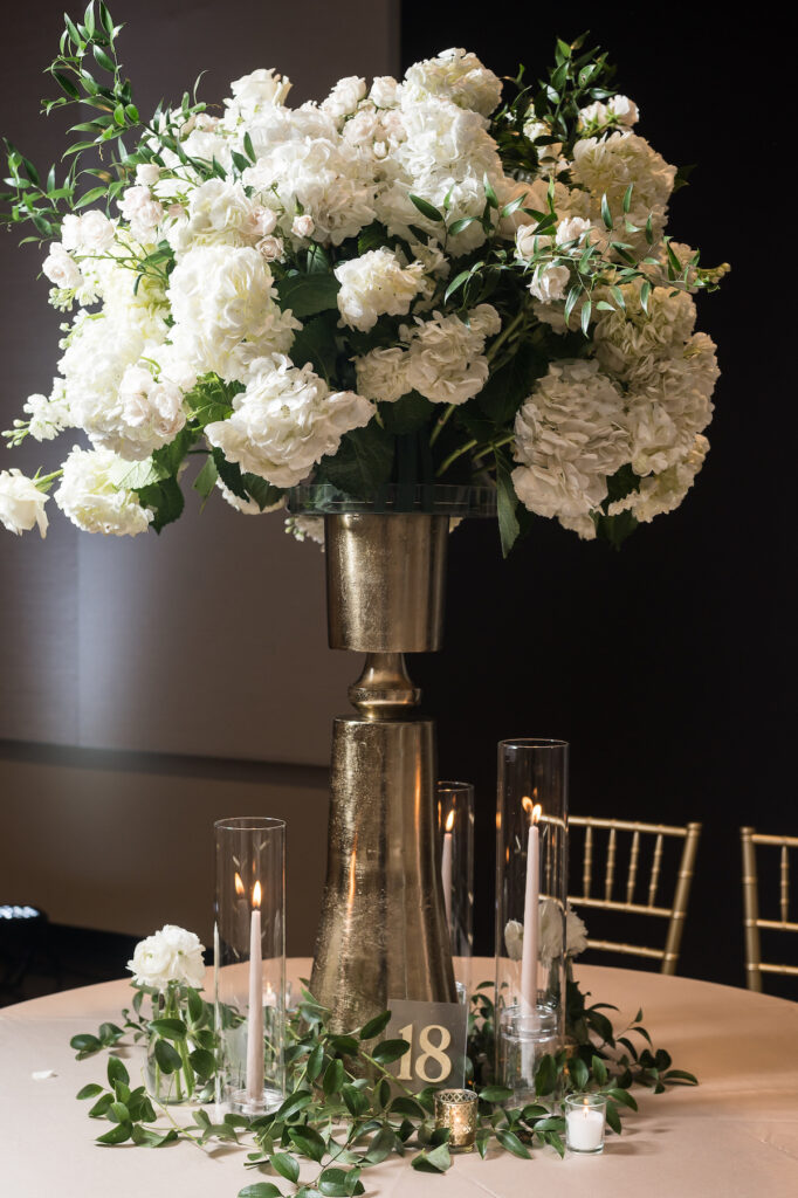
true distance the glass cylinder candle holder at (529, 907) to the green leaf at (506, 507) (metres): 0.43
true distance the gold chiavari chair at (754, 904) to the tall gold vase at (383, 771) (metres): 1.00
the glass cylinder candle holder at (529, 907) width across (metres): 0.07
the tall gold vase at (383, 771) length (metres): 0.55
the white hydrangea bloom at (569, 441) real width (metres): 0.17
